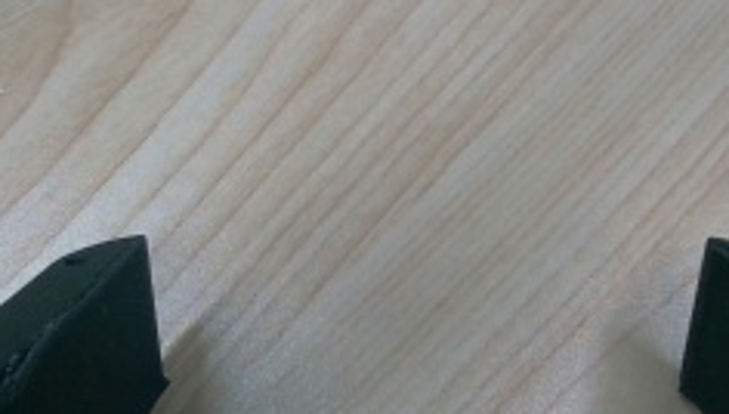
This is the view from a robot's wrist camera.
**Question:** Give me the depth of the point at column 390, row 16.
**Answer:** 138 mm.

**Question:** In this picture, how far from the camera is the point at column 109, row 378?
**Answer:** 76 mm.

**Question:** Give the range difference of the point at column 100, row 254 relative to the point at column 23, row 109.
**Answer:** -42 mm.

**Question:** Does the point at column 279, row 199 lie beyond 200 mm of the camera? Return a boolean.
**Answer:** False

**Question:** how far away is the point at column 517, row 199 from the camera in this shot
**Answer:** 116 mm.

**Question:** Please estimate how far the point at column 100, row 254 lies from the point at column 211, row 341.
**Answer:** 26 mm.

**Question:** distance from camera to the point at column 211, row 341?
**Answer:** 103 mm.

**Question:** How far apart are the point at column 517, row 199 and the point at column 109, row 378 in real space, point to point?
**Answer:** 72 mm.

